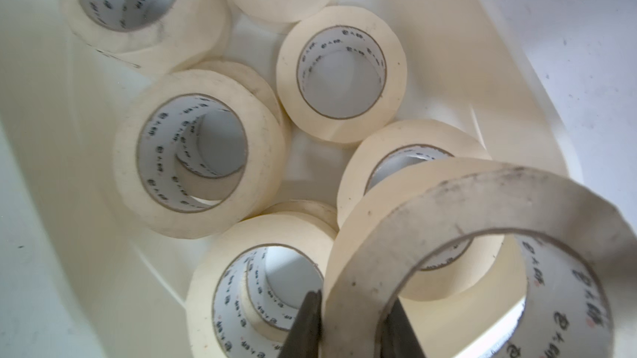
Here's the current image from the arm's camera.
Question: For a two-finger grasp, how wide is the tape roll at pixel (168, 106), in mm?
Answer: The tape roll at pixel (168, 106) is approximately 111 millimetres in width.

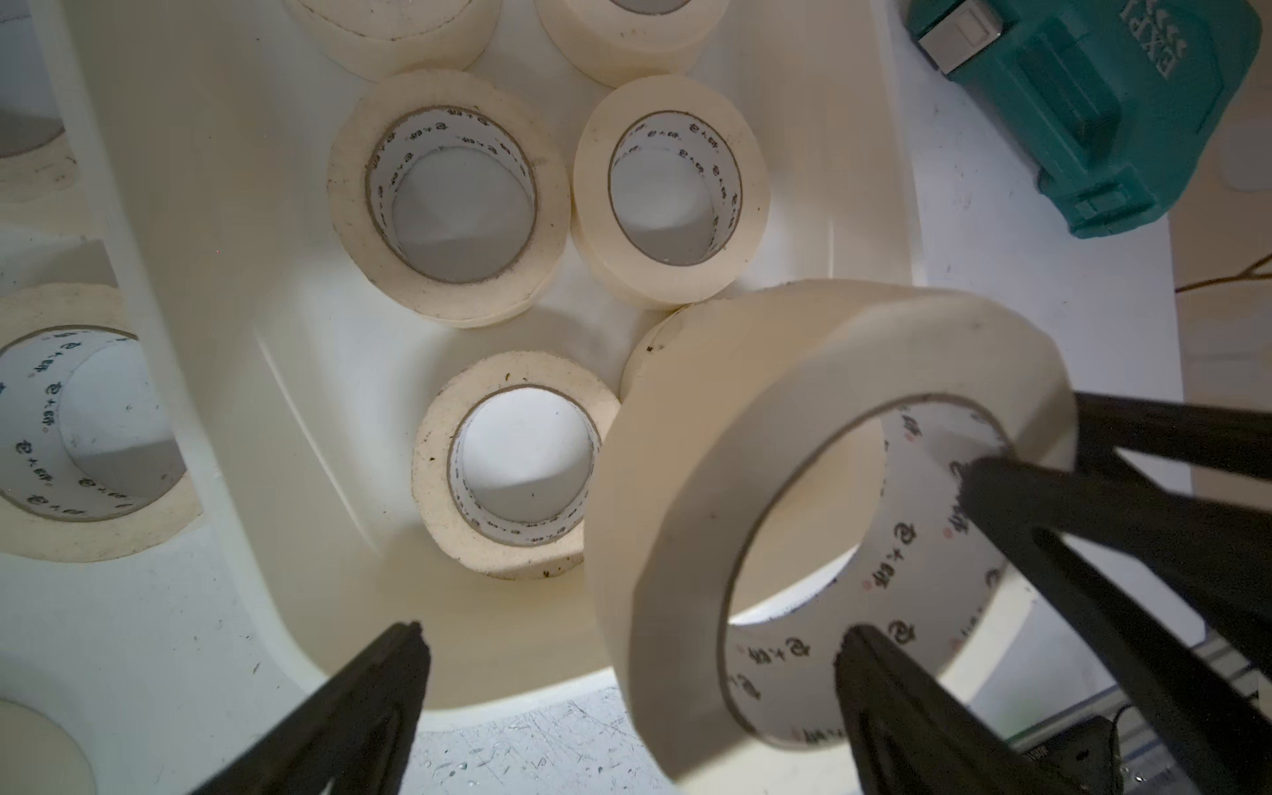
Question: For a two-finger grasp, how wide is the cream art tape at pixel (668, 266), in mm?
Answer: The cream art tape at pixel (668, 266) is approximately 113 millimetres in width.

